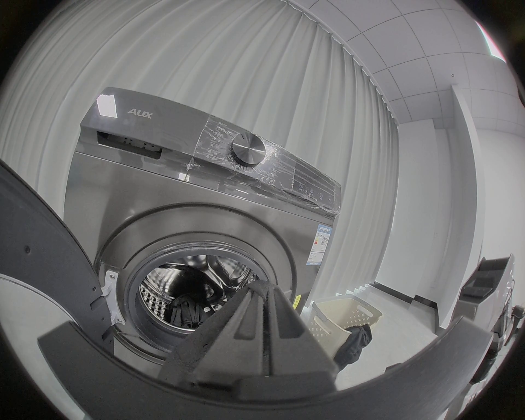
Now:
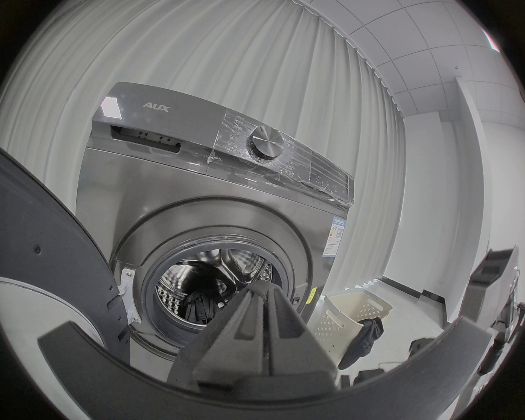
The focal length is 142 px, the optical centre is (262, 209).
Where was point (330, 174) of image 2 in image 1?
[315, 181]
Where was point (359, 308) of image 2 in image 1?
[349, 314]
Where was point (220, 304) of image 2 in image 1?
[206, 309]
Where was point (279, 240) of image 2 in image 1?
[260, 247]
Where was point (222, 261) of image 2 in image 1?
[208, 265]
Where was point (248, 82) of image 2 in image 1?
[241, 87]
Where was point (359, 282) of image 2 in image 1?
[350, 287]
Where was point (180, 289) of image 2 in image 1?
[167, 293]
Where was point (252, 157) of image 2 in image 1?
[231, 164]
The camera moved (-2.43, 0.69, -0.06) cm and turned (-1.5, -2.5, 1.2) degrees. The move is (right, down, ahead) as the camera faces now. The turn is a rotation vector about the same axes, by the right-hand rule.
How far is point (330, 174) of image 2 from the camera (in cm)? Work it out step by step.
Match in image 1: (315, 181)
Lens distortion: too large to triangulate
Depth ≈ 31.2 cm
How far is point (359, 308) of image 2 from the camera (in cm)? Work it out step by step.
Match in image 1: (349, 314)
Lens distortion: too large to triangulate
Depth ≈ 66.6 cm
